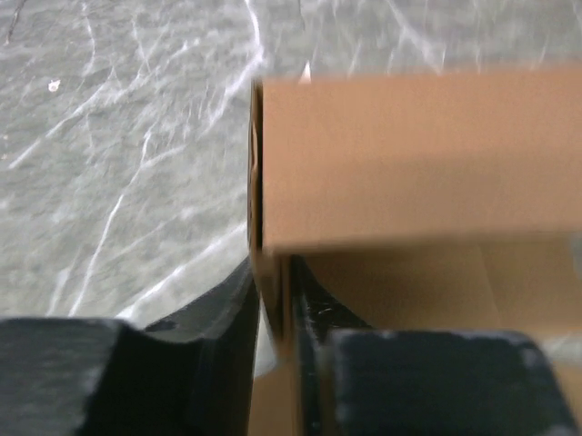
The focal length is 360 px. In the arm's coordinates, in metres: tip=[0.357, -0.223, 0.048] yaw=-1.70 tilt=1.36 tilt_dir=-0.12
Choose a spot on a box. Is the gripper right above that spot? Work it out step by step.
Box: pixel (427, 188)
Going straight down, the gripper lands at: (275, 262)
Error right in the image ≈ 0.039 m
Error up in the image ≈ -0.008 m (measured parallel to the ground, though from here the point appears above the landing spot)
Image right, in the arm's axes = (cos(yaw), sin(yaw)) = (cos(-1.70), sin(-1.70)) = (-0.129, -0.992)
Image up, in the arm's axes = (-sin(yaw), cos(yaw)) = (0.992, -0.129)
Move = error right * image right + error up * image up = 0.039 * (-0.129, -0.992) + (-0.008) * (0.992, -0.129) = (-0.013, -0.038) m
Goal = tip + move = (0.357, -0.223) + (-0.013, -0.038) = (0.344, -0.261) m
Length of the move = sqrt((-0.013)^2 + (-0.038)^2) = 0.040 m
Lined up (within 0.02 m)? 0.040 >= 0.02, so no
